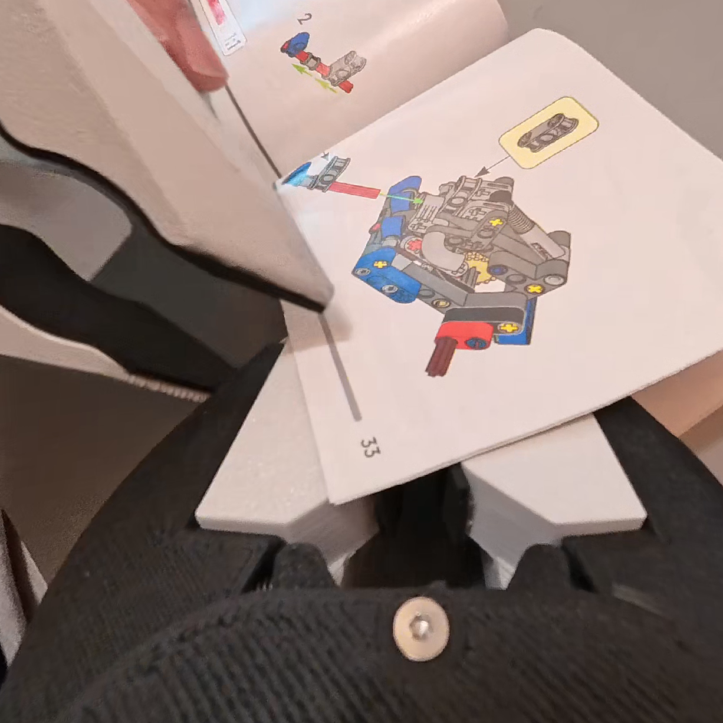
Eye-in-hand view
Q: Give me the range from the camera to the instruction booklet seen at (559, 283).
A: Estimated at 9.4 centimetres.
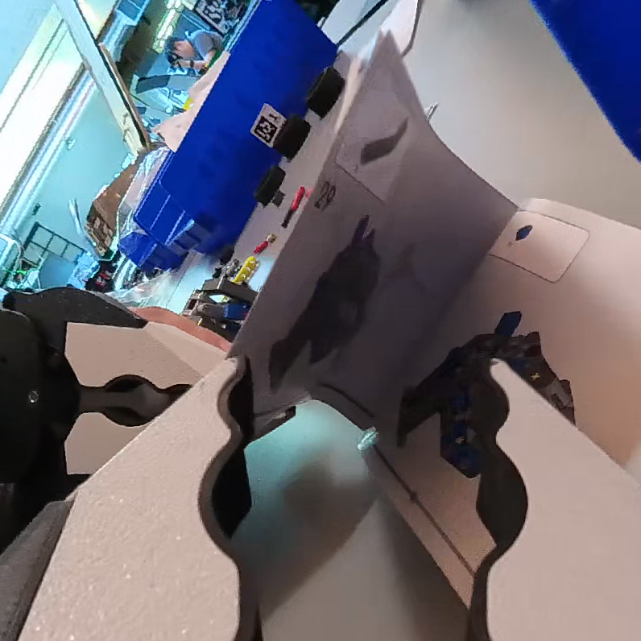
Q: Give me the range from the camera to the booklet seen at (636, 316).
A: Estimated at 16.7 centimetres.
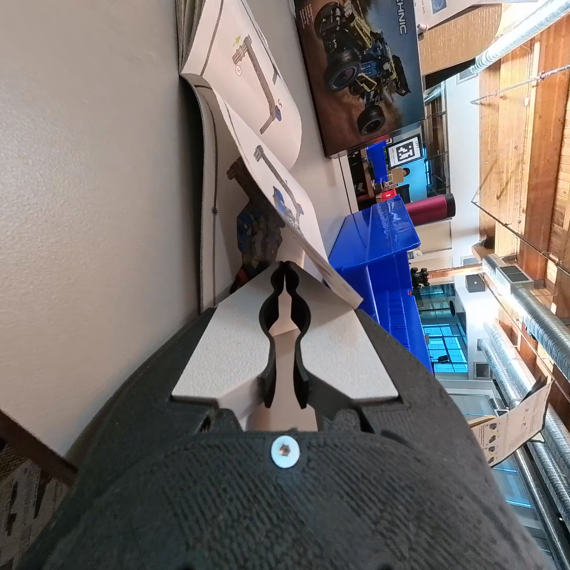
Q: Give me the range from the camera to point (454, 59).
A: Estimated at 41.1 centimetres.
